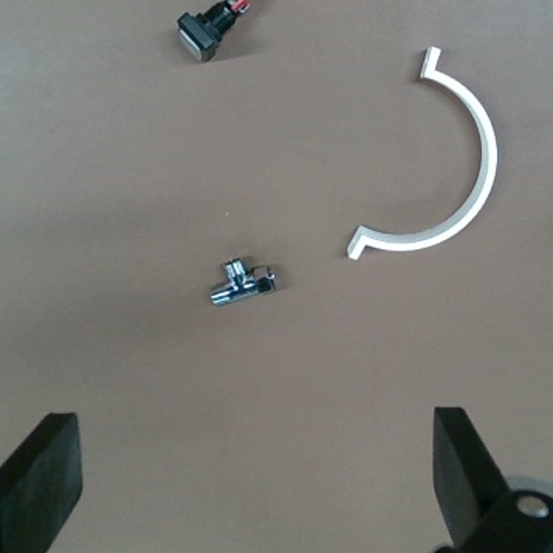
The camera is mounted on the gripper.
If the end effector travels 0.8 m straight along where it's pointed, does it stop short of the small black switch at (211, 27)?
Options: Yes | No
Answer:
No
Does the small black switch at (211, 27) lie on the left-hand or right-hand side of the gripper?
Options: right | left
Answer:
left
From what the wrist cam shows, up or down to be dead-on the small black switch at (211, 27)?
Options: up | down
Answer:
up
